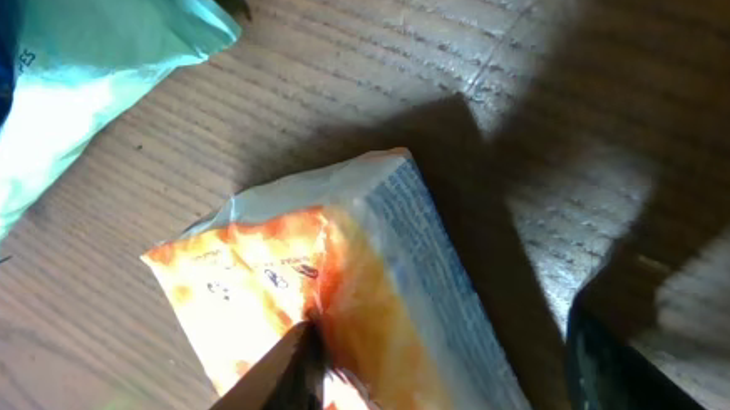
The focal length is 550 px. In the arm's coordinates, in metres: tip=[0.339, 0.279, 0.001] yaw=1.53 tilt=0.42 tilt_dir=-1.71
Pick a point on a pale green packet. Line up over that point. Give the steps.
Pale green packet: pixel (123, 22)
Going straight down, the gripper lands at: (431, 362)
Offset right in the image ≈ -0.054 m
Offset up in the image ≈ 0.056 m
Image right, in the arm's axes = (cos(yaw), sin(yaw)) = (cos(1.53), sin(1.53)) = (0.041, 0.999)
Image up, in the arm's axes = (-sin(yaw), cos(yaw)) = (-0.999, 0.041)
Move = offset right × image right + offset up × image up = -0.054 × (0.041, 0.999) + 0.056 × (-0.999, 0.041) = (-0.058, -0.052) m
New position = tip + move = (0.339, 0.279) + (-0.058, -0.052) = (0.281, 0.227) m
Distance to move = √((-0.058)² + (-0.052)²) = 0.078 m
Lined up to begin with (within 0.02 m)? 0.078 ≥ 0.02, so no
